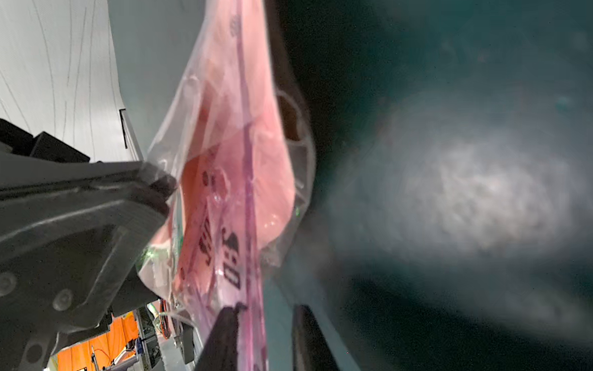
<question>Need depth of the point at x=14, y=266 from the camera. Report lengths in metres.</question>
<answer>The range from the camera to the point at x=14, y=266 is 0.110 m.</answer>
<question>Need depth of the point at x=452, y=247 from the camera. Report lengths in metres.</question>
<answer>The range from the camera to the point at x=452, y=247 is 0.068 m.</answer>
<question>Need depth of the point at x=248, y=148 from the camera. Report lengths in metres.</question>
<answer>The range from the camera to the point at x=248, y=148 is 0.089 m.</answer>
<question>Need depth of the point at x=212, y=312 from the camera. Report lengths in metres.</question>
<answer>The range from the camera to the point at x=212, y=312 is 0.110 m.</answer>
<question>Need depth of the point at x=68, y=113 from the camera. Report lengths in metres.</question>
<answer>The range from the camera to the point at x=68, y=113 is 0.550 m.</answer>
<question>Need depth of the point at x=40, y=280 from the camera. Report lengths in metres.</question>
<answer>The range from the camera to the point at x=40, y=280 is 0.117 m.</answer>
